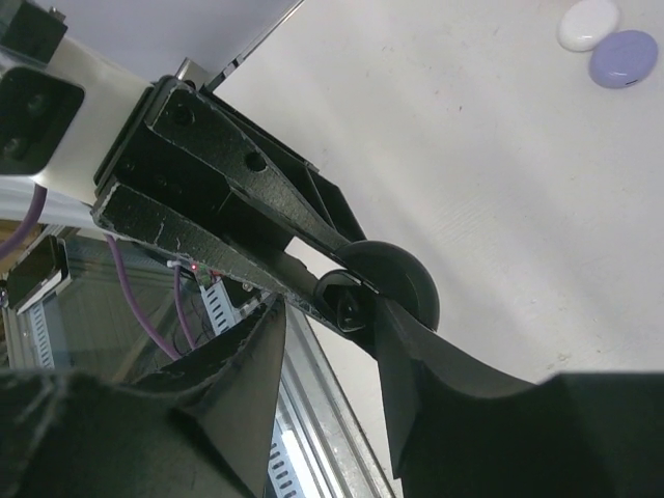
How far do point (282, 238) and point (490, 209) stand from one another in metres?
0.257

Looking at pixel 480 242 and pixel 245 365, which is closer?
pixel 245 365

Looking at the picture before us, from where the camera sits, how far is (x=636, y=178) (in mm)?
347

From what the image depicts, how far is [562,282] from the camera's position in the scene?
1.175 feet

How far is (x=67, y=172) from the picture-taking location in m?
0.168

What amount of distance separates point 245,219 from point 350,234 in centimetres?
5.4

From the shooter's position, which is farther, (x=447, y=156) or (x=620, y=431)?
(x=447, y=156)

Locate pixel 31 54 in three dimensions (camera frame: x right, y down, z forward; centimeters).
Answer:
(-10.1, -6.6, 13.4)

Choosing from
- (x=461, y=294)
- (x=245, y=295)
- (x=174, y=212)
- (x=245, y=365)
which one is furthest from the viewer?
(x=245, y=295)

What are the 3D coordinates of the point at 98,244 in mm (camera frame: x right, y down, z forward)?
(-466, -15, 793)

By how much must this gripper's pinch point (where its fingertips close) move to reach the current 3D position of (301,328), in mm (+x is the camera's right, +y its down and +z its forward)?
(-36, 72, 323)

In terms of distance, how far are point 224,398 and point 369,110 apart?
46.2 centimetres

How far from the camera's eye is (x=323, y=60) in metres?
0.527

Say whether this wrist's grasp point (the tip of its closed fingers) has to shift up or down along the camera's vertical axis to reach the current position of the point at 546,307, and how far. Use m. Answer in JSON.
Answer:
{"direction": "down", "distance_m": 0.032}

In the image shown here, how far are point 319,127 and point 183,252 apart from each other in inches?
14.83

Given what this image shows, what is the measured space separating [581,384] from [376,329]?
0.352 feet

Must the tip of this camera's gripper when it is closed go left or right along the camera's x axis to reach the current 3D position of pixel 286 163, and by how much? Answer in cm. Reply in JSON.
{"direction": "left", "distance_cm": 2.2}

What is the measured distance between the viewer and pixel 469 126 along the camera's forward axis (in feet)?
1.385

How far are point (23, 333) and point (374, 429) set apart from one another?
68.8 cm

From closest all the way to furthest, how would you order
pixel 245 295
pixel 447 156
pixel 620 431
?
pixel 620 431
pixel 447 156
pixel 245 295

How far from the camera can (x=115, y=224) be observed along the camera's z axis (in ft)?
0.531

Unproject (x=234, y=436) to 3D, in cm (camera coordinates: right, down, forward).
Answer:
(-1.8, 3.3, 7.2)

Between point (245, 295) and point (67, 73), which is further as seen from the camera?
point (245, 295)

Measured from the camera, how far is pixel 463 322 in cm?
39.1

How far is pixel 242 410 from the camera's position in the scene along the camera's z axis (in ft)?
0.252

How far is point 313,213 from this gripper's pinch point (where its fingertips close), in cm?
4.0

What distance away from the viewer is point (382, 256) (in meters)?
0.148
